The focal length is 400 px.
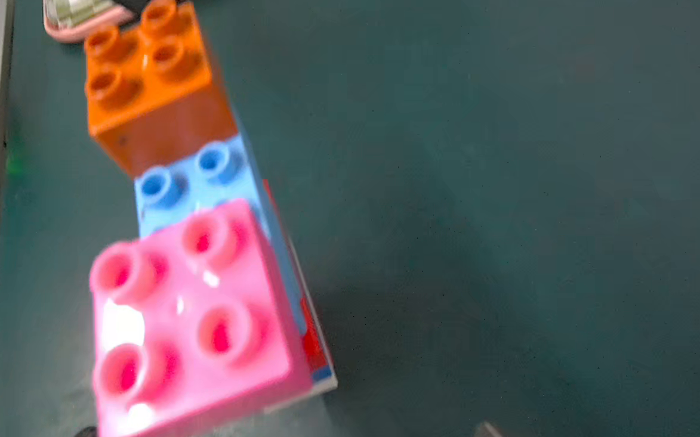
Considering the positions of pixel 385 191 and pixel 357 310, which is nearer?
pixel 357 310

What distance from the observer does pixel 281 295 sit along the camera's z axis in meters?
0.073

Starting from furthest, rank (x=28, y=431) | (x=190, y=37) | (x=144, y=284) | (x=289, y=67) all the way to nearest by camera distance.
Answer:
1. (x=289, y=67)
2. (x=28, y=431)
3. (x=190, y=37)
4. (x=144, y=284)

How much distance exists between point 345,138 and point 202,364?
0.240 meters

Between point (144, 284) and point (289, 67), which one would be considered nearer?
point (144, 284)

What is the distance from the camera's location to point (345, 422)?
0.199m

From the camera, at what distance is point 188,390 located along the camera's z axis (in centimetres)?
6.0

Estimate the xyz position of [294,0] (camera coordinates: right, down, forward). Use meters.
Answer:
(-0.053, -0.187, 0.371)

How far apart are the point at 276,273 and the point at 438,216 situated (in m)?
0.193

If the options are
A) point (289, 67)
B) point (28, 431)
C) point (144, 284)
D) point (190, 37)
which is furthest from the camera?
point (289, 67)

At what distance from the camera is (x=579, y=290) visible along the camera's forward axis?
232mm

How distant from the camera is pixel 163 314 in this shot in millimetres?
65

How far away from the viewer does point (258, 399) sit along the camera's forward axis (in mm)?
65

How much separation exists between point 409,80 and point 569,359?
0.641 ft

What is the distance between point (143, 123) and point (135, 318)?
0.050 metres

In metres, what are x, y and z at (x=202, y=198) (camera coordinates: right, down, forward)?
(-0.036, -0.004, 0.092)

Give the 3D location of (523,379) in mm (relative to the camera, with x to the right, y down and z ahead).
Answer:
(80, 72, 211)

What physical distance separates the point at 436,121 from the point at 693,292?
157 millimetres

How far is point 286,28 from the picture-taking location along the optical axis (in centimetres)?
35.2

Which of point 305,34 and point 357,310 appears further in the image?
point 305,34

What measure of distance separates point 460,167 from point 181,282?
0.757ft

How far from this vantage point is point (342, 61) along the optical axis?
32.7cm

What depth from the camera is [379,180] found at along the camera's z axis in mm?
270
